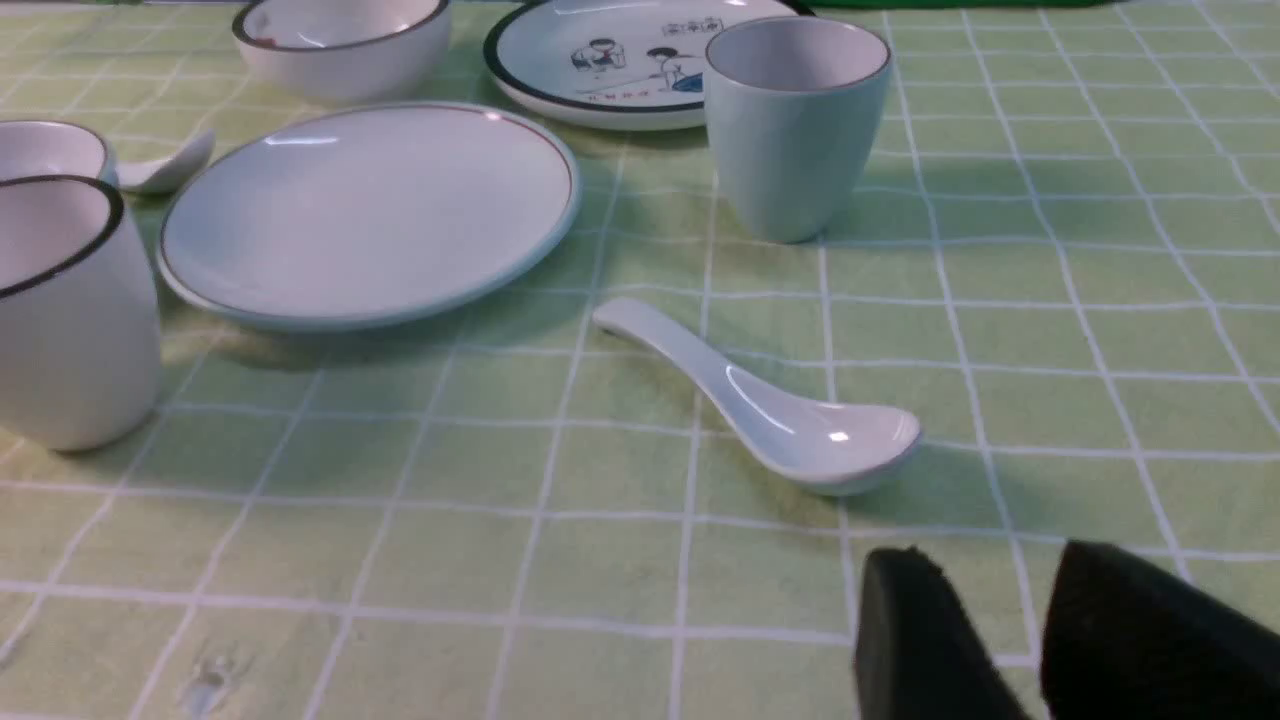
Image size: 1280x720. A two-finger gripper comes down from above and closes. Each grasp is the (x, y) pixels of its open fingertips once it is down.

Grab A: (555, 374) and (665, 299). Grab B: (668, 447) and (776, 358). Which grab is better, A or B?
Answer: B

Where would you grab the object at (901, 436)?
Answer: [[685, 440], [768, 371]]

